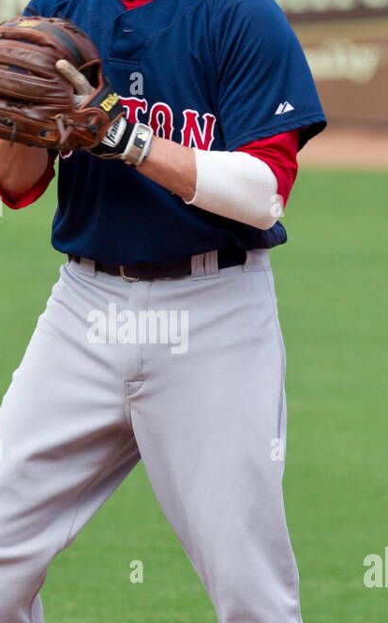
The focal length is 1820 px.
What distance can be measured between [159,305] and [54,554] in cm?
54

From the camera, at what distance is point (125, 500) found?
26.1 feet

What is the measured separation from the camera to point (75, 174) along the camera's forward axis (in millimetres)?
3707

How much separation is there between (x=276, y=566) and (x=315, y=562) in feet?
11.1

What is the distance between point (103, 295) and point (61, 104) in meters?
0.43

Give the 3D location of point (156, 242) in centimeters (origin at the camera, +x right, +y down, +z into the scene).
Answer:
(-7, -14, 360)

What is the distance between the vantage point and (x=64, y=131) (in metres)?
3.45

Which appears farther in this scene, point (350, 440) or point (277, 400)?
point (350, 440)

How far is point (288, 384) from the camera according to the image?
10.1m

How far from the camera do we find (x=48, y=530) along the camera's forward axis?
3652mm

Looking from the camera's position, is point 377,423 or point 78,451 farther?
point 377,423

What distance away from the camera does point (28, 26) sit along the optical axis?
353 centimetres

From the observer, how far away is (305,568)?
6867 millimetres

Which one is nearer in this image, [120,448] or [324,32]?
[120,448]

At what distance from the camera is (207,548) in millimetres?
3587

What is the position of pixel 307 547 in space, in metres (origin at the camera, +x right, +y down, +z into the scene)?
(0.45, 0.92, 7.13)

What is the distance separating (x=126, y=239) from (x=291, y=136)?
38 cm

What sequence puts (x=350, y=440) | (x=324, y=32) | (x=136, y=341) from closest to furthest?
(x=136, y=341)
(x=350, y=440)
(x=324, y=32)

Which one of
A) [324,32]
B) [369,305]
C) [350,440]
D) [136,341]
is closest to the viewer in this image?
[136,341]

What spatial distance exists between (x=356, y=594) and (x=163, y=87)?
3328 mm

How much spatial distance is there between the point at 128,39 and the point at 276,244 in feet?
1.67

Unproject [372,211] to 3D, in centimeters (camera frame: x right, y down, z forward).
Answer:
(168, -94, 1721)

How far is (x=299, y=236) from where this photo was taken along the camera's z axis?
51.4 ft
